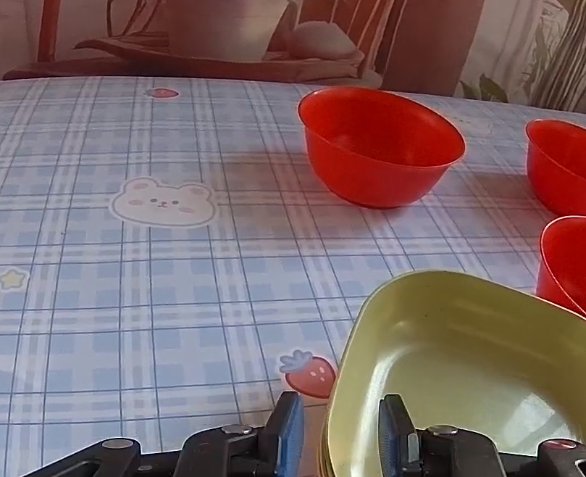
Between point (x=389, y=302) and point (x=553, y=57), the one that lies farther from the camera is point (x=553, y=57).
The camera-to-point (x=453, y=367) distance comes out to 20 centimeters.
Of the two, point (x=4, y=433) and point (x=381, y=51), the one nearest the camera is point (x=4, y=433).
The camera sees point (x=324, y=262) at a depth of 32 centimeters.
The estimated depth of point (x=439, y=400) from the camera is 19 centimeters.
